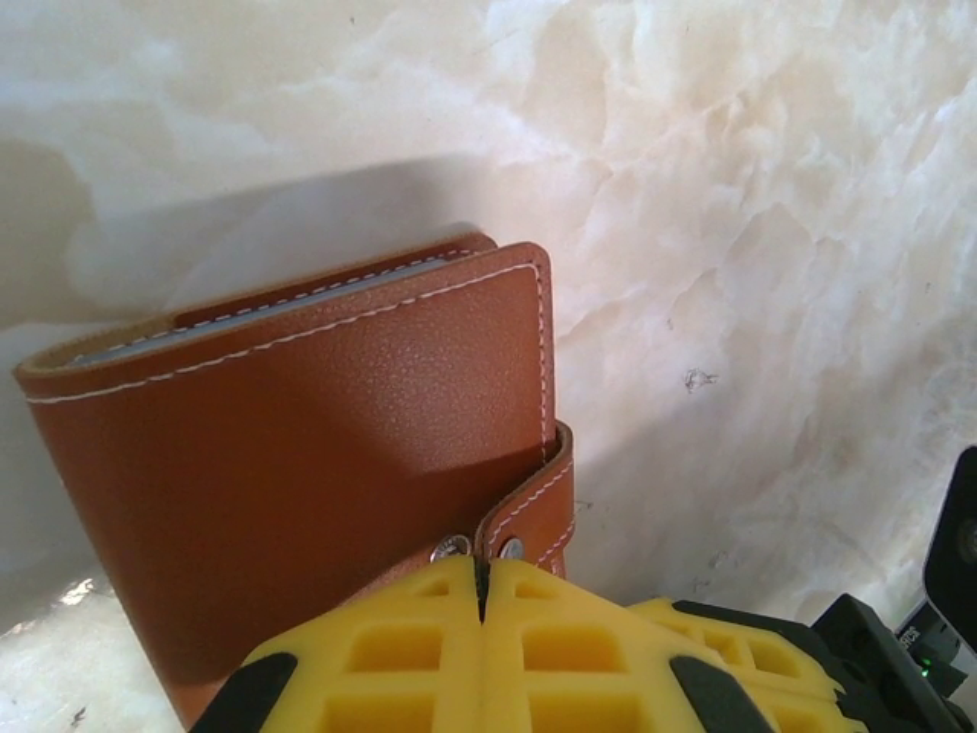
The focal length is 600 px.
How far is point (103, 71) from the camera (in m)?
0.08
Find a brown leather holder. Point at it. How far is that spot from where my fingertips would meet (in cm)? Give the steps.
Where the fingertips would meet: pixel (483, 590), depth ~ 9.4 cm
Brown leather holder: pixel (269, 451), depth ~ 8.0 cm
Forward = object depth - fingertip depth = 8.0 - 9.4 = -1.4 cm
Right of the fingertips ~ -2.9 cm
Down from the fingertips ~ -2.4 cm
Distance = sqrt(forward**2 + right**2 + down**2) = sqrt((-1.4)**2 + (-2.9)**2 + (-2.4)**2) = 4.0 cm
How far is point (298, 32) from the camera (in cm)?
8.9
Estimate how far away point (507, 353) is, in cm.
9.9
